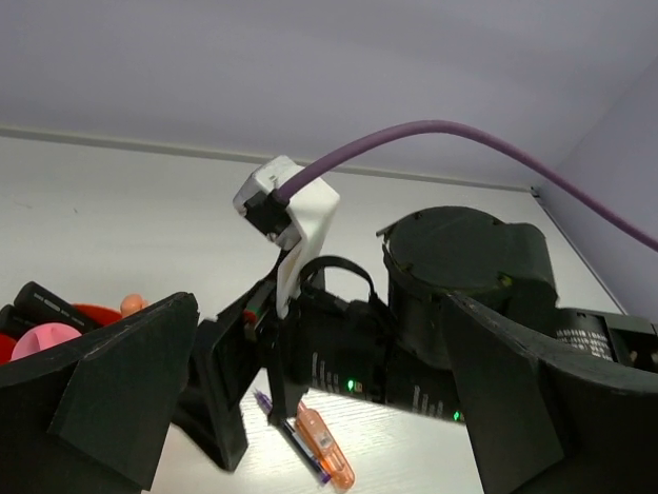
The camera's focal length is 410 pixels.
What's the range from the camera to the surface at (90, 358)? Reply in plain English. 0.087 metres from the camera.
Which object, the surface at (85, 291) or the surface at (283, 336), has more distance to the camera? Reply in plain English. I think the surface at (85, 291).
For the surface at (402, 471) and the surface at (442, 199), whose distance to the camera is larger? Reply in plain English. The surface at (442, 199), it's more distant.
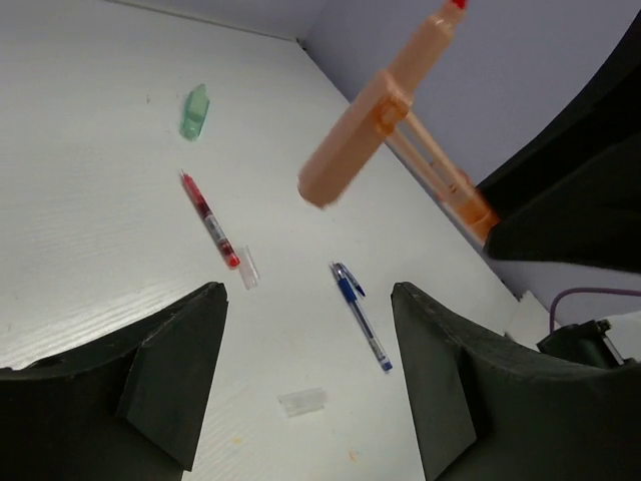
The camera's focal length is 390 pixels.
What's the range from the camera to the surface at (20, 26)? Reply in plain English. 0.403 metres from the camera.
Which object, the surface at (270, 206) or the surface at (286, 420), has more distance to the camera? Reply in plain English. I think the surface at (270, 206).
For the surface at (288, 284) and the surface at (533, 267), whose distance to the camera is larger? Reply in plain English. The surface at (533, 267), it's more distant.
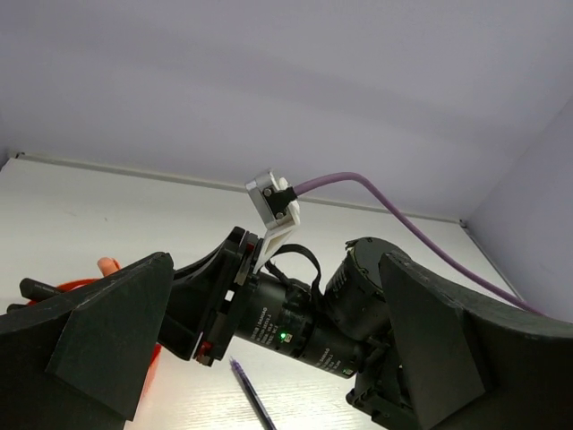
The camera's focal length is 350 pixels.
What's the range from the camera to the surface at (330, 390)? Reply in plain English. 0.502 metres from the camera.
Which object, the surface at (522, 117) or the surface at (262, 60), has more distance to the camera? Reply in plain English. I think the surface at (522, 117).
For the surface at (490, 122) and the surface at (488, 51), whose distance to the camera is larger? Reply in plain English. The surface at (490, 122), it's more distant.
